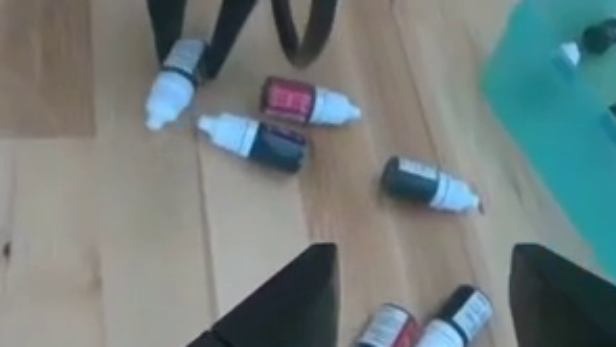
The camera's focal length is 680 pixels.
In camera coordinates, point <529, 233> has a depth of 34.2 centimetres.
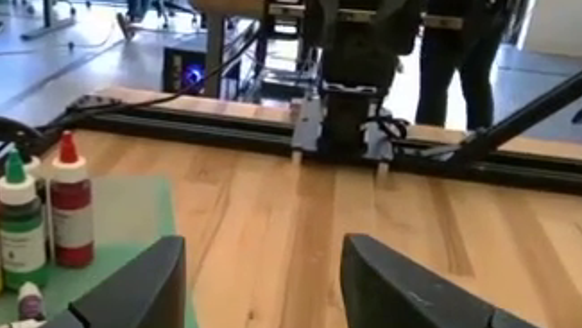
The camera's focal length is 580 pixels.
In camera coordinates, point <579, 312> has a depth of 52.5 centimetres.
